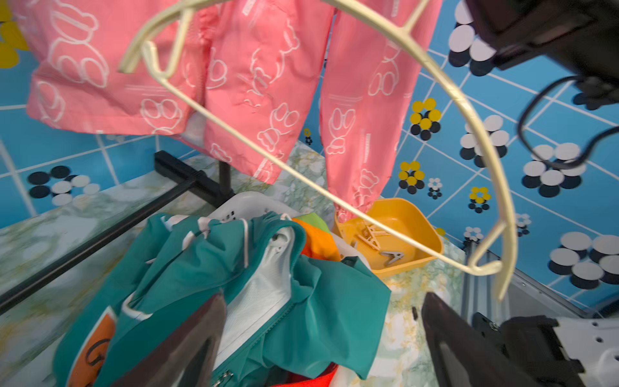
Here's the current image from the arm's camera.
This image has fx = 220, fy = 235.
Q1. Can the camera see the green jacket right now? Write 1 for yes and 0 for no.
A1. 1

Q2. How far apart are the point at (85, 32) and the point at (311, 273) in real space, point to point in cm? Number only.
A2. 31.9

